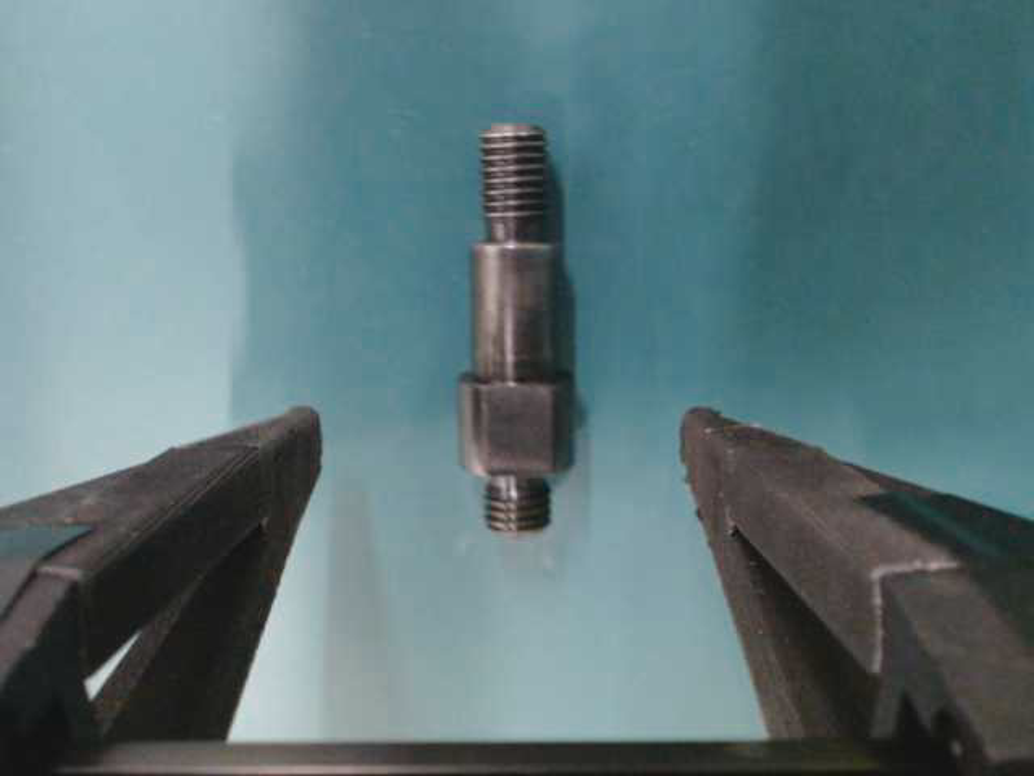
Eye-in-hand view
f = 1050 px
| the shaft at column 512, row 324 longest visible dimension | 0.06 meters |
| depth of the shaft at column 512, row 324 | 0.14 meters |
